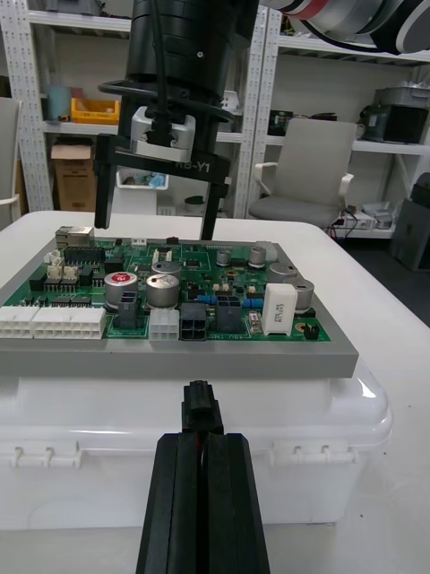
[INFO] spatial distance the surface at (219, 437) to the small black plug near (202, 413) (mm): 13
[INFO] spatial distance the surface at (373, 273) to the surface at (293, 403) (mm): 2430
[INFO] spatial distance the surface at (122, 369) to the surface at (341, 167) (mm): 2082
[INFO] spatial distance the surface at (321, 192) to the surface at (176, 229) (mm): 1459
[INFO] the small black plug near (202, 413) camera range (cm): 11.2
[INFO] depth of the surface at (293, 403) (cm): 18.2
